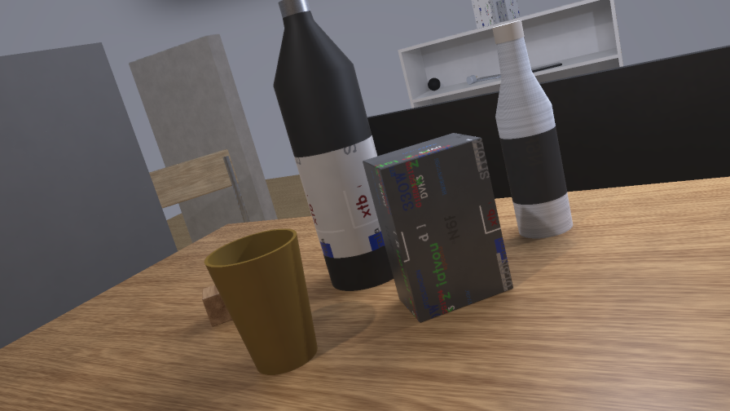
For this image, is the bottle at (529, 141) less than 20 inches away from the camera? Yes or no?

no

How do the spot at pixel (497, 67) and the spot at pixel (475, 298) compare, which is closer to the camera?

the spot at pixel (475, 298)

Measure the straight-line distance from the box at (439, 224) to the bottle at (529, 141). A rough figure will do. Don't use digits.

seven inches

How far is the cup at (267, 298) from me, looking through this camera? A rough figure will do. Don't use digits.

nineteen inches

